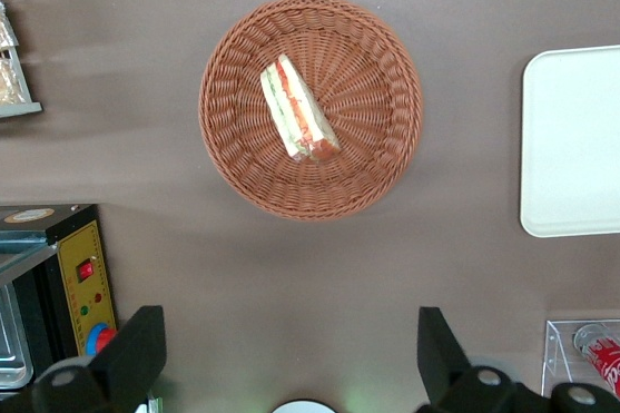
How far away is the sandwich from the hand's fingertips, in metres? About 0.375 m from the sandwich.
